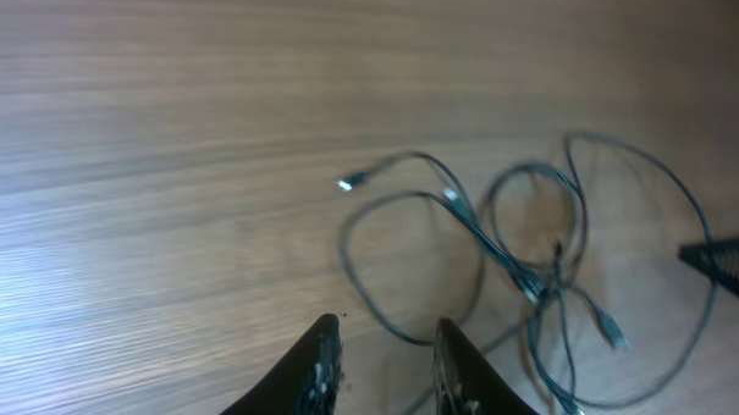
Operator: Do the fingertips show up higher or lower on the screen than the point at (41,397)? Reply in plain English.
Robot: In the image, the fingertips appear higher than the point at (41,397).
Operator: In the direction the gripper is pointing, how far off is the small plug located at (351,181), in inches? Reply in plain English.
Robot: The forward offset of the small plug located at (351,181) from the gripper's fingertips along the approach axis is 9.5 inches.
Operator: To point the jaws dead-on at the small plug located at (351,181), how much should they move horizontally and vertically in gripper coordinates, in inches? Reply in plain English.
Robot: The alignment correction needed for the small plug located at (351,181) in the gripper's own frame is 1.4 inches left and 2.6 inches down.
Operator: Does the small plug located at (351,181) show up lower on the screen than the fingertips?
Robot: No.
